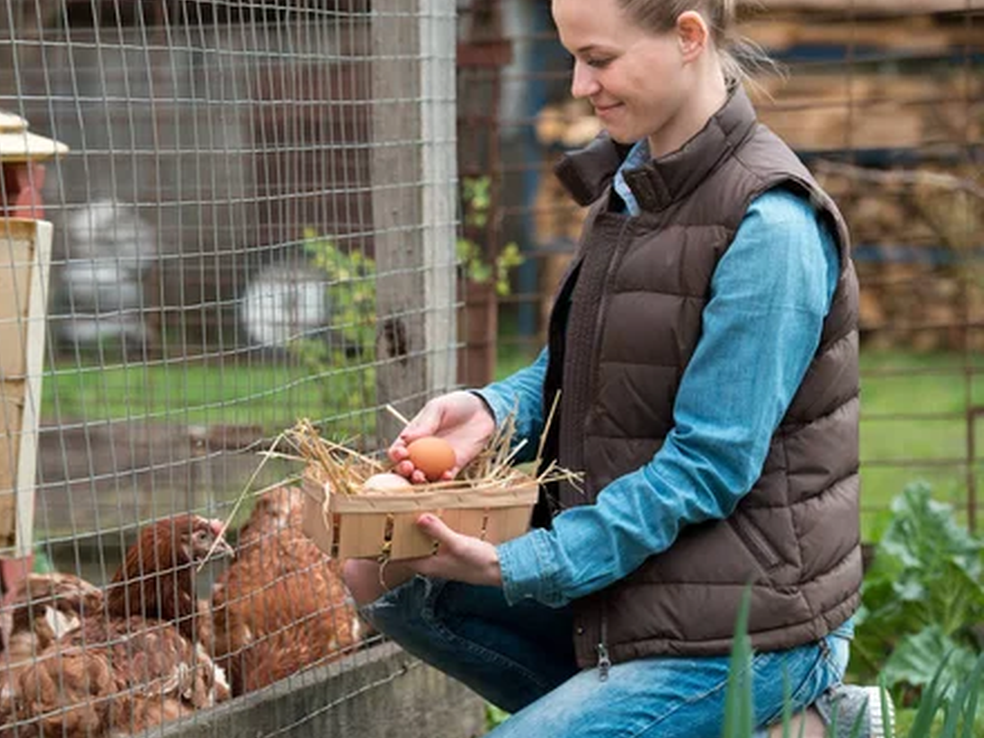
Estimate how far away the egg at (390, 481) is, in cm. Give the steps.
Opposite edges: (361, 485), (412, 485)
Actual span ≈ 9.0 cm
Span in pixels = 412 − 361 = 51 px
Focal length ≈ 1860 px
Distance from the camera = focal length × actual span / span in pixels = 1860 × 9.0 / 51 = 328.2 cm
